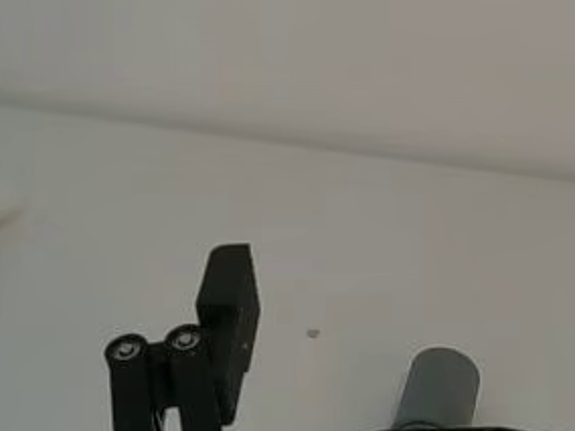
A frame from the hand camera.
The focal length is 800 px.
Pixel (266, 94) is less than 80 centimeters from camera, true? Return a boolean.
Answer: true
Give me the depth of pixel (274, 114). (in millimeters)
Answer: 513 millimeters
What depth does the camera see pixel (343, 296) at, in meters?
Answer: 0.38 meters
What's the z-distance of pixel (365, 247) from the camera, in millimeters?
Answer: 414 millimeters
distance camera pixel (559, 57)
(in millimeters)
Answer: 425 millimeters
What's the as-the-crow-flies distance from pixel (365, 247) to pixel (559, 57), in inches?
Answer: 6 inches
